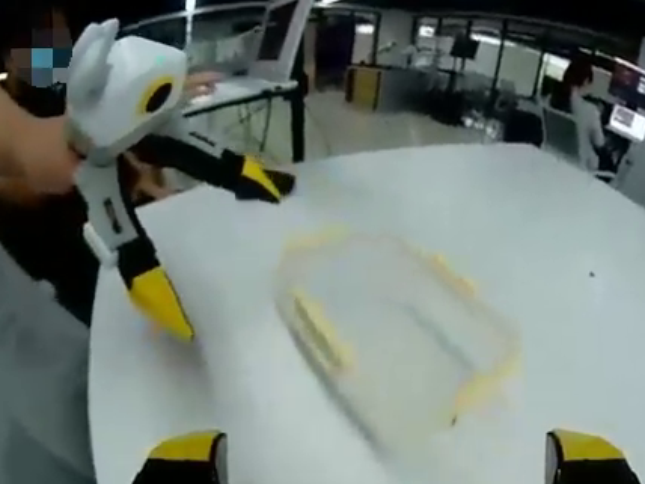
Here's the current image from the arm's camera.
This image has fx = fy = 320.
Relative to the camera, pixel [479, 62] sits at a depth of 172 inches.
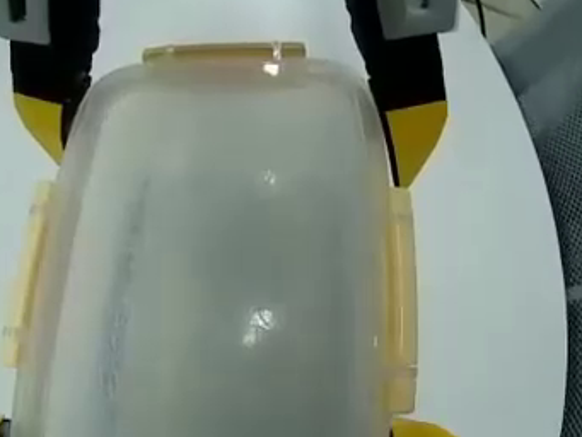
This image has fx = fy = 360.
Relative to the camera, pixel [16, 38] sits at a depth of 3 inches.
